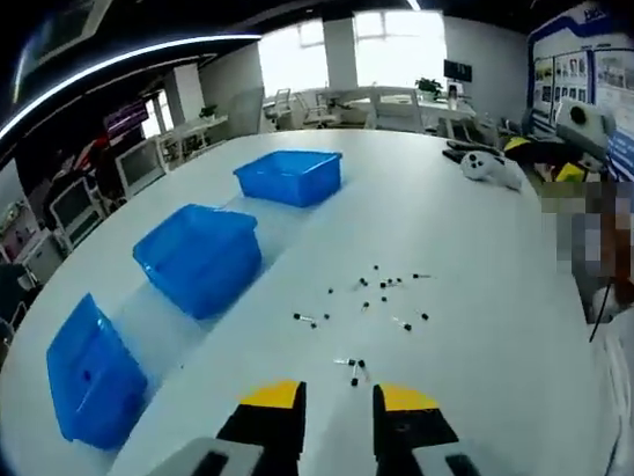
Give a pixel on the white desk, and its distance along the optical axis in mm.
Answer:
(488, 251), 248 mm

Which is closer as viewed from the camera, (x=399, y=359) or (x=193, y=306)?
(x=399, y=359)

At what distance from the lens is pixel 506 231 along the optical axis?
277 millimetres

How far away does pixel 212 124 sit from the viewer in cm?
328.1

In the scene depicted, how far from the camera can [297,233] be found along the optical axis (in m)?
0.324

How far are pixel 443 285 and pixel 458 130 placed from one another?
221.1 cm

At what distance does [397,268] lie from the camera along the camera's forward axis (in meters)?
0.246

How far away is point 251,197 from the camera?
0.448 meters

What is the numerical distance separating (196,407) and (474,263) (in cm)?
31.6

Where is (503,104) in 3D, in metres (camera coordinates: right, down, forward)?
(2.940, -2.365, 2.681)

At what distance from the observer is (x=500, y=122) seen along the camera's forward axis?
2.716 meters

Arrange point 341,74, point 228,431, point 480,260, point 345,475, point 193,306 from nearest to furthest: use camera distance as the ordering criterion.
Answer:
1. point 228,431
2. point 345,475
3. point 193,306
4. point 480,260
5. point 341,74

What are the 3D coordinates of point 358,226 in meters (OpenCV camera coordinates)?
(0.054, -0.016, 0.319)

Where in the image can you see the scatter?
[382, 285]

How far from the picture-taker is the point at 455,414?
0.118 metres

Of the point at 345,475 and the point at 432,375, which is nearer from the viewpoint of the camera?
the point at 345,475

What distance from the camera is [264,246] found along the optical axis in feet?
1.023

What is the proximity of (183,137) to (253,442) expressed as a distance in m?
4.358

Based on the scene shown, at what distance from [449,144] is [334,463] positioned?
30.45 inches
